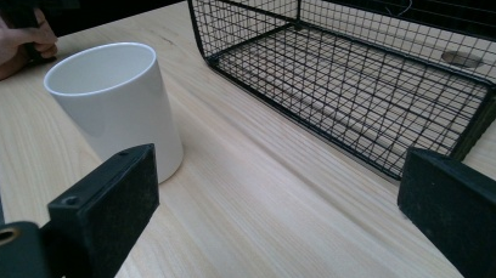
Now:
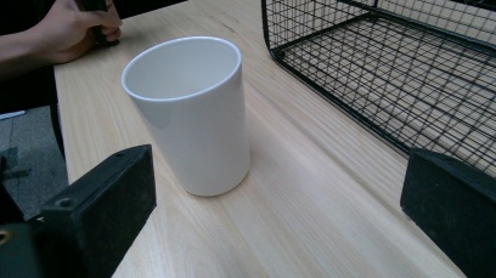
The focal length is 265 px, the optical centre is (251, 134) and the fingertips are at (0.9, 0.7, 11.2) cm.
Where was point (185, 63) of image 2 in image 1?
[111, 67]
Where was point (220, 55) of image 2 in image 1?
[140, 57]
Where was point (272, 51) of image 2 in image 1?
[207, 59]
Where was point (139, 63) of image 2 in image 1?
[63, 67]
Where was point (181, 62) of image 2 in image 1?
[107, 66]
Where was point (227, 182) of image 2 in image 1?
[162, 173]
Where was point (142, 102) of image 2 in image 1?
[64, 99]
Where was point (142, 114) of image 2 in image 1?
[71, 118]
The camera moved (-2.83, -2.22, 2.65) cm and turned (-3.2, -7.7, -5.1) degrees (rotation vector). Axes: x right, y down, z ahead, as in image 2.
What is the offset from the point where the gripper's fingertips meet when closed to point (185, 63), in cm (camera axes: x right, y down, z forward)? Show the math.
Match in image 1: (111, 67)
Lens distortion: small
Corrected for the turn = (111, 67) rotated by (3.2, 7.7, 5.1) degrees = (159, 45)
Parallax in x = 159 - 185 = -26 px
Pixels from centre = 159 - 251 = -92 px
Depth = (focal length × move right - pixels from centre × move ahead) / parallax = (265 × (-2.83) - (-92) × 2.65) / (-26) = (-749.95 - (-243.8)) / (-26) = -506.15 / (-26) = 19.5 cm
Right of the camera = (x - centre x) × depth / focal length = (185 - 251) × 19.5 / 265 = -4.9 cm
Down from the camera = (y - centre y) × depth / focal length = (63 - 134) × 19.5 / 265 = -5.2 cm
Offset = (right, down, depth) - fingertips = (-4.9, -5.2, 19.5) - (0.9, 0.7, 11.2) = (-5.8, -5.9, 8.3) cm
Would closing now pinch that exact spot? no
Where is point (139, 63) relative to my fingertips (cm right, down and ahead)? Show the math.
Match in image 1: (63, 67)
Lens distortion: small
Corrected for the turn = (63, 67) rotated by (3.2, 7.7, 5.1) degrees = (116, 43)
Parallax in x = 116 - 139 = -23 px
Pixels from centre = 116 - 251 = -135 px
Depth = (focal length × move right - pixels from centre × move ahead) / parallax = (265 × (-2.83) - (-135) × 2.65) / (-23) = (-749.95 - (-357.75)) / (-23) = -392.2 / (-23) = 17.1 cm
Right of the camera = (x - centre x) × depth / focal length = (139 - 251) × 17.1 / 265 = -7.2 cm
Down from the camera = (y - centre y) × depth / focal length = (63 - 134) × 17.1 / 265 = -4.6 cm
Offset = (right, down, depth) - fingertips = (-7.2, -4.6, 17.1) - (0.9, 0.7, 11.2) = (-8.1, -5.3, 5.9) cm
Would closing now pinch that exact spot? no
